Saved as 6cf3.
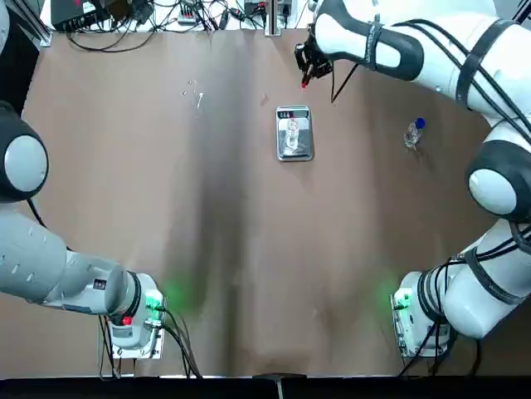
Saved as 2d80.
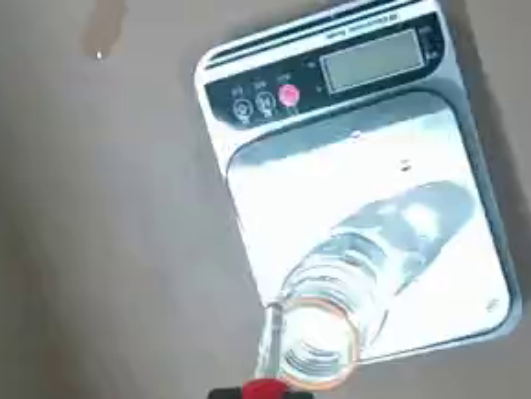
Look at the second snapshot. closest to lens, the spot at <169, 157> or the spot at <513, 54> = spot at <513, 54>
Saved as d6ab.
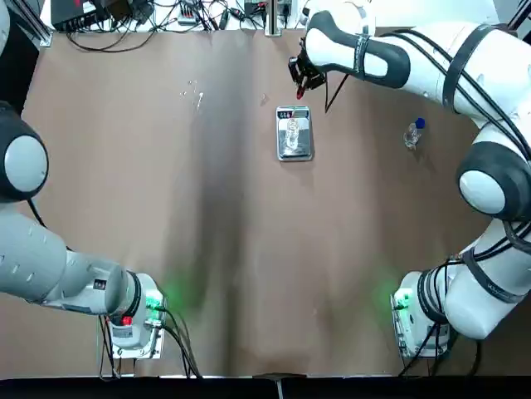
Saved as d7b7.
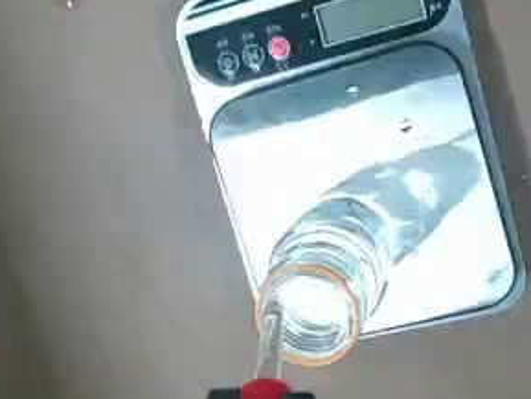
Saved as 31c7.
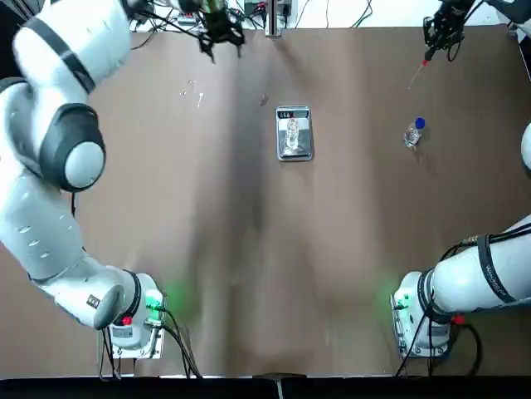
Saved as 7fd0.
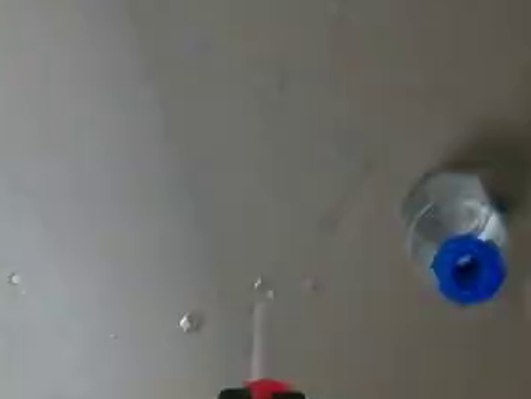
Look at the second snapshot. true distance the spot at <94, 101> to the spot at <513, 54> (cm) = 25.9
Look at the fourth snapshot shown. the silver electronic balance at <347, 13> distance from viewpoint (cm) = 35.9
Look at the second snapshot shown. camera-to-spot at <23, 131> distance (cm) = 47.9
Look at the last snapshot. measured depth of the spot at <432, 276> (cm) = 36.5
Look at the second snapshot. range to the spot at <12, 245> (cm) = 50.0
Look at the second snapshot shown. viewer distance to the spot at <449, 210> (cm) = 38.0
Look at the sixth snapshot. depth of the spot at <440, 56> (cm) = 42.4
